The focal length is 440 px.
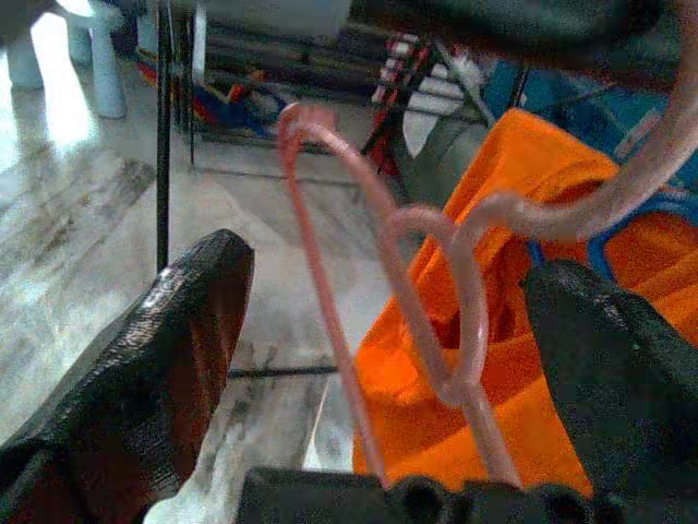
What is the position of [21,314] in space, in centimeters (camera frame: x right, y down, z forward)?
(-61.0, 10.6, 80.7)

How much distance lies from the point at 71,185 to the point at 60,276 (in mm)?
272

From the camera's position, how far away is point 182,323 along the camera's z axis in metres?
0.07

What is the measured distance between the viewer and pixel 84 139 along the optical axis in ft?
3.75

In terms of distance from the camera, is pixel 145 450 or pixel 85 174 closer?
pixel 145 450

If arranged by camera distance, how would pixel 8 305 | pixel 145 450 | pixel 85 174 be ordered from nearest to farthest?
1. pixel 145 450
2. pixel 8 305
3. pixel 85 174

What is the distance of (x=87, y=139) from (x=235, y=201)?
42.5 cm

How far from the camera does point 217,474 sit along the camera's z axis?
73.0 cm

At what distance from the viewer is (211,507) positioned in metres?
0.70

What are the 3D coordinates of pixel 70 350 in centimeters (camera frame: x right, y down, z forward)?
(-50.9, 16.9, 79.0)

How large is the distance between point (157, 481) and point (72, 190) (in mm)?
1157

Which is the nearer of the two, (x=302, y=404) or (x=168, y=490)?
(x=168, y=490)

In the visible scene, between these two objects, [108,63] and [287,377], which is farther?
[108,63]

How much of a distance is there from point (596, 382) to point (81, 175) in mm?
1227

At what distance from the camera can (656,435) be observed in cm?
6.4

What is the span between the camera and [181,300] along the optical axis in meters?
0.07

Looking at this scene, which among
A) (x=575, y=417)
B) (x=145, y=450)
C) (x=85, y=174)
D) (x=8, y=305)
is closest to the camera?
(x=145, y=450)

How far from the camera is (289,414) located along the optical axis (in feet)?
2.72

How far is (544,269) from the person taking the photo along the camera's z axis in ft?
0.33

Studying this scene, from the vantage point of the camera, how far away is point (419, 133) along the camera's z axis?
1.10m

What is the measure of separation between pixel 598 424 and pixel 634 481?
0.42 inches

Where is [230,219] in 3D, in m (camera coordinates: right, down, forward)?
(-0.300, -0.092, 1.088)
